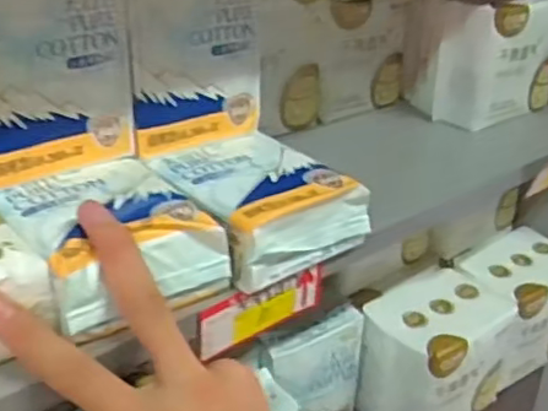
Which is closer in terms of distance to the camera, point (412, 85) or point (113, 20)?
point (113, 20)

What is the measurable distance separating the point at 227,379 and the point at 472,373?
0.328 metres

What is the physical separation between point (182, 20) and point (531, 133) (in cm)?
39.2

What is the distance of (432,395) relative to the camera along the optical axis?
1.925 feet

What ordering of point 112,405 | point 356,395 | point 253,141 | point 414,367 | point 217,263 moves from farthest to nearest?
point 356,395, point 414,367, point 253,141, point 217,263, point 112,405

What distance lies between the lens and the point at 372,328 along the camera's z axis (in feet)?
1.960

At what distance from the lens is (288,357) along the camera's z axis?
55.7 centimetres

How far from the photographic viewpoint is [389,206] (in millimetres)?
700

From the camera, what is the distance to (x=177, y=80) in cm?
44.4

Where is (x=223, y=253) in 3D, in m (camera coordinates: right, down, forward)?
(-0.026, 0.025, 0.383)

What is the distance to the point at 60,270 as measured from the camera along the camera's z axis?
338 mm

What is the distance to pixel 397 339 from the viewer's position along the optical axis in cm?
58.1

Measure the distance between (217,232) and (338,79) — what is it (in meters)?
0.288

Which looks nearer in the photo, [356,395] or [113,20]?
[113,20]

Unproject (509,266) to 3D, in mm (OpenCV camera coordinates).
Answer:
(226, 59, 693)

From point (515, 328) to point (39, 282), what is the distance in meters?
0.463

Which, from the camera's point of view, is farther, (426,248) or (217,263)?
(426,248)

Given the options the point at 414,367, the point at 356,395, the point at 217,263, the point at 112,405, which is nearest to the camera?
the point at 112,405

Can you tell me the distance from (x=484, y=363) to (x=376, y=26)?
0.302m

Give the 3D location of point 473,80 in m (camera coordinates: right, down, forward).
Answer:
(0.172, -0.108, 0.622)

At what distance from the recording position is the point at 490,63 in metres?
0.615

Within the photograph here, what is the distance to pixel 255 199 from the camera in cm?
41.3

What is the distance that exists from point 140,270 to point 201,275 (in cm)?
4.1
